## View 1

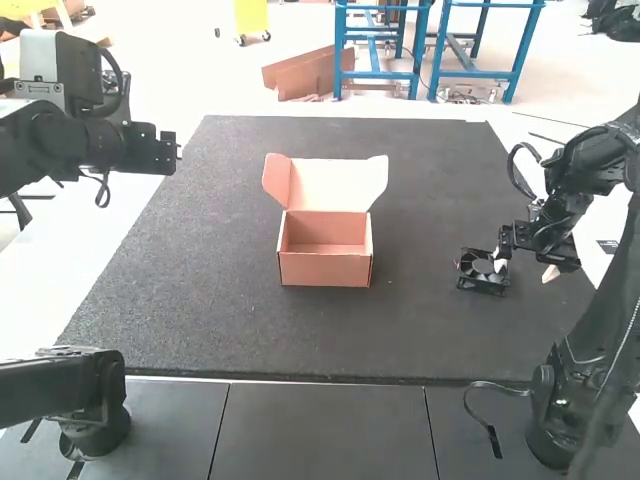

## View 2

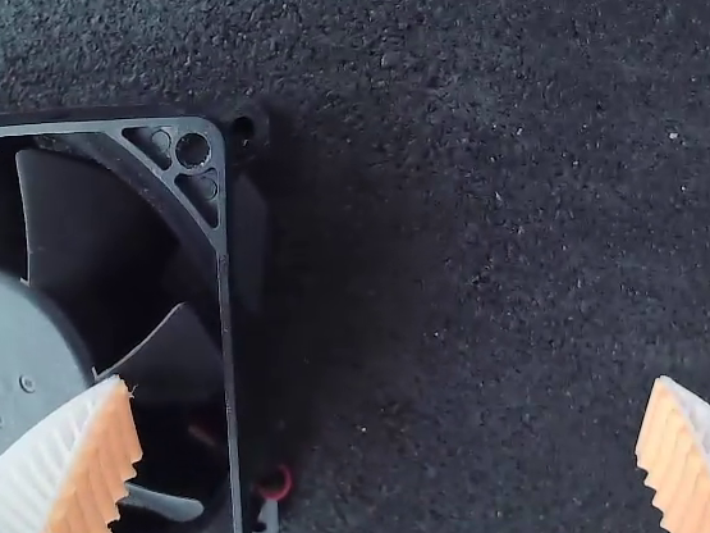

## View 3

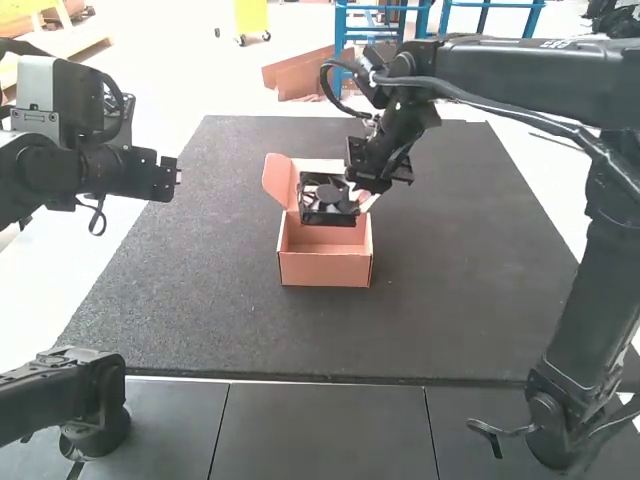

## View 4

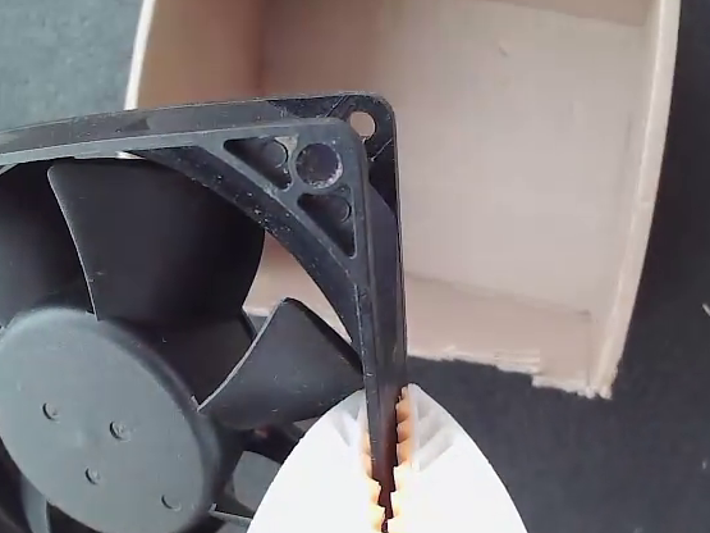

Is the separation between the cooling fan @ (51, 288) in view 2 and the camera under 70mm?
No.

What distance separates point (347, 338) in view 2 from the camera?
132mm.

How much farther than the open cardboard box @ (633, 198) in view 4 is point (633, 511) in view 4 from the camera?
92mm.

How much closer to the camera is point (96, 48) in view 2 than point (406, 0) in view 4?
167mm.

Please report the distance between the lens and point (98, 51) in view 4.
347mm.

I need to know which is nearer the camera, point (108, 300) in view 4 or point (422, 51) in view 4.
Point (108, 300) in view 4.

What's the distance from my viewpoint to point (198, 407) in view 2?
117mm.

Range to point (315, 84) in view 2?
119mm.

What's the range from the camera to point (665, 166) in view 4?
259mm.

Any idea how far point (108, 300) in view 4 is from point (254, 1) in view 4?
212mm.

